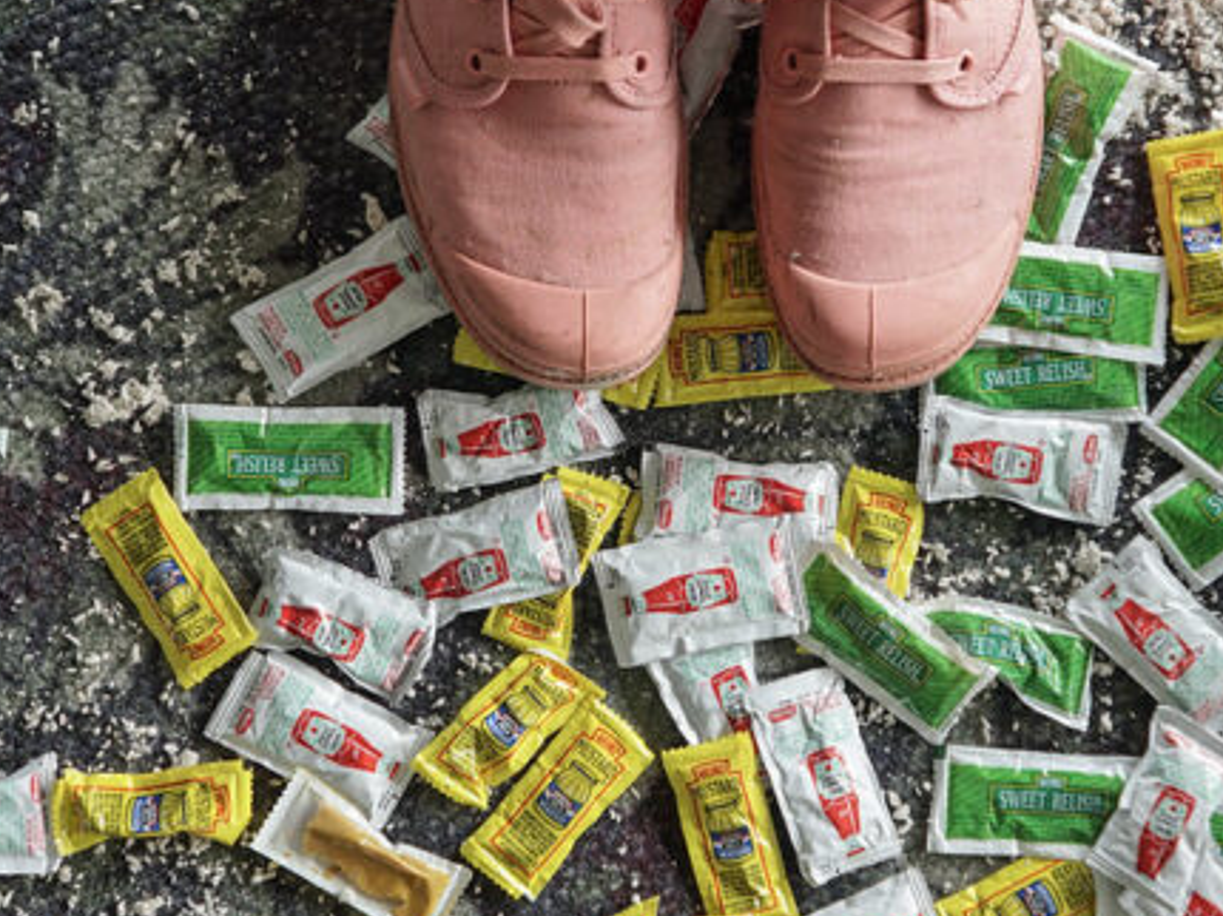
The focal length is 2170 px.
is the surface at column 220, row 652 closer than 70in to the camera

Yes.

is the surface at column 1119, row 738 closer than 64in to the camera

Yes.

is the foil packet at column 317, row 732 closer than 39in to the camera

Yes.

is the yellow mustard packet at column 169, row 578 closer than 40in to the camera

Yes.

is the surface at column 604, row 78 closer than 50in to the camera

Yes.

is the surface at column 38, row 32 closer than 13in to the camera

No.

